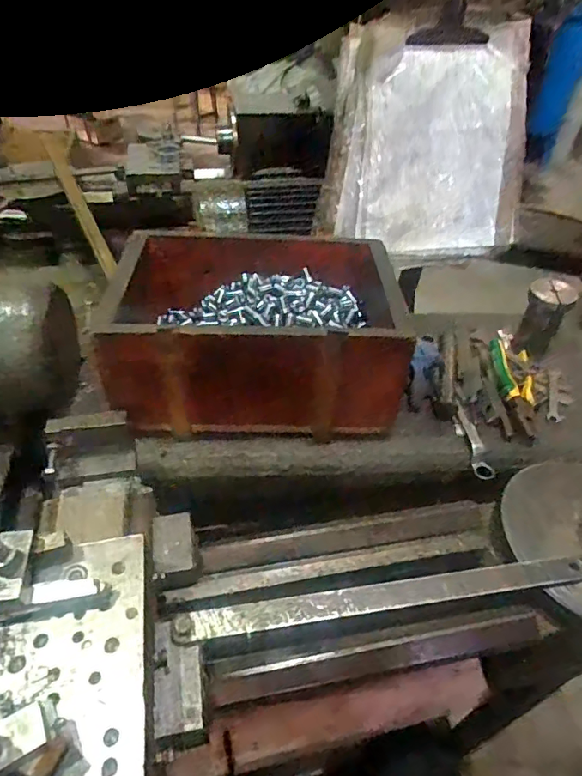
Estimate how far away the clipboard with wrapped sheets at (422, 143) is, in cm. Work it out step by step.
Endpoints: (400, 18), (400, 268)
Physical size ≈ 36.7 cm
Size in pixels = 268 − 18 = 250 px
Focal length ≈ 500 px
Distance = focal length × physical size / size in pixels = 500 × 36.7 / 250 = 73.4 cm
